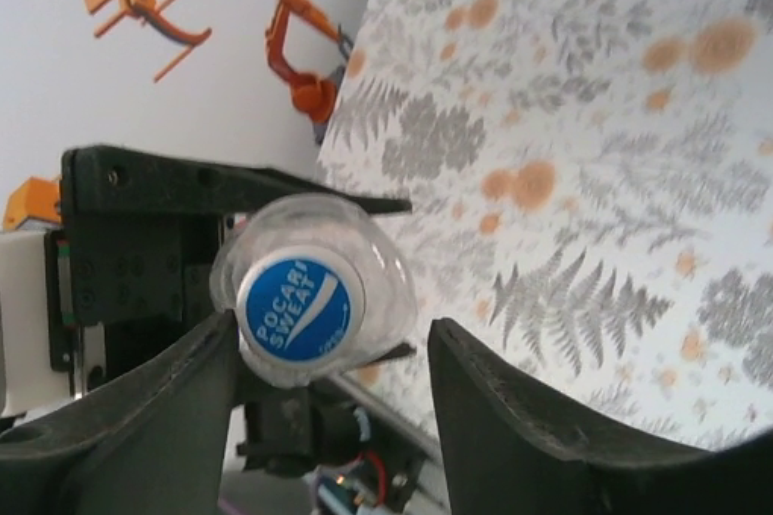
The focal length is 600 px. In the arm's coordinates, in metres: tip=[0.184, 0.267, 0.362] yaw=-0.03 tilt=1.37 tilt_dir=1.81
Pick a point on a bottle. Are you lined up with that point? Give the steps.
Bottle: at (317, 287)
Going straight down, the gripper lands at: (332, 327)
Gap right in the image: about 0.010 m (measured in the arm's xy plane; from this camera angle, the point appears left of the landing spot)
Gap up in the image: about 0.005 m
Image right, in the arm's axes = (cos(yaw), sin(yaw)) = (cos(-0.03), sin(-0.03)) = (1.000, -0.030)
Image up, in the arm's axes = (-sin(yaw), cos(yaw)) = (0.030, 1.000)
Move = gap right * image right + gap up * image up = 0.010 * (1.000, -0.030) + 0.005 * (0.030, 1.000) = (0.010, 0.005) m
Target = tip + move = (0.184, 0.267) + (0.010, 0.005) = (0.194, 0.272) m
Length of the move = sqrt(0.010^2 + 0.005^2) = 0.011 m
Lined up (within 0.02 m)? 0.011 < 0.02, so yes
